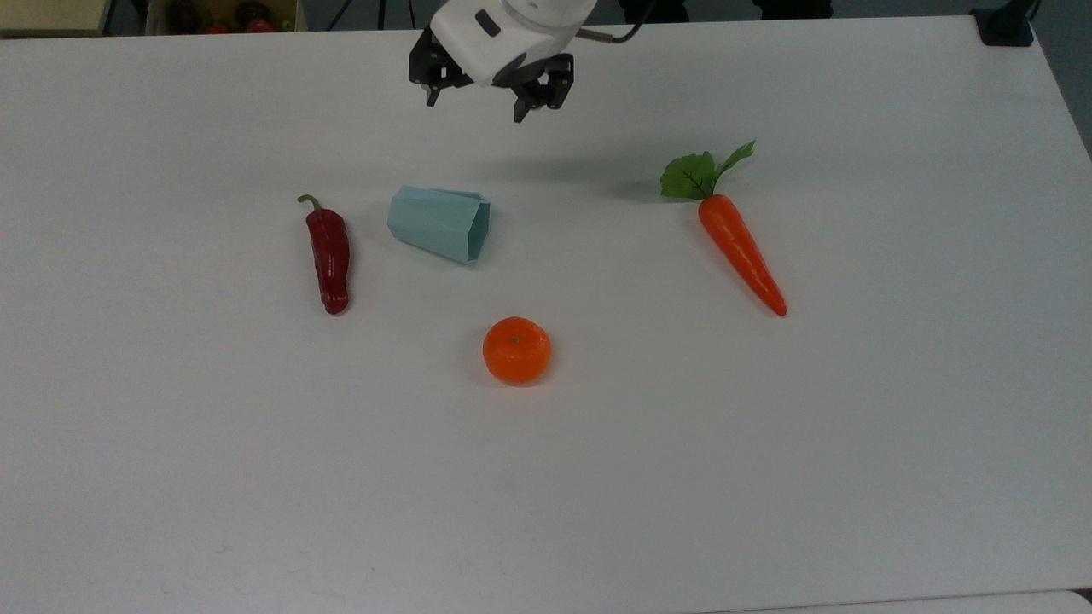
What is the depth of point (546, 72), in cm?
71.7
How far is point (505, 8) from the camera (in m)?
0.58
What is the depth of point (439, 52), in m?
0.68
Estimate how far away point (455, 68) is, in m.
0.72
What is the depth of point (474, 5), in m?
0.58
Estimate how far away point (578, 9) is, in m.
0.57
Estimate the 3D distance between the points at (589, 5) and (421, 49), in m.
0.19
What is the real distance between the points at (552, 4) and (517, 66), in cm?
9.5
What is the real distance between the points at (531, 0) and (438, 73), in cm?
19.2
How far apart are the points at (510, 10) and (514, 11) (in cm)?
0.3
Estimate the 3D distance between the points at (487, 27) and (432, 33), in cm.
11.6
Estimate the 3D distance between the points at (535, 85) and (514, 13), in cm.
18.5
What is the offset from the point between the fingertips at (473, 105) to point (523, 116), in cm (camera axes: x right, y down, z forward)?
5.1, 1.1, 0.0
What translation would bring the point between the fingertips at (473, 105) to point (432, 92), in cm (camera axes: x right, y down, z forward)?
-3.7, -0.1, -4.5
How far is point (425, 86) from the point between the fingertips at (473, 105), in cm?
6.1
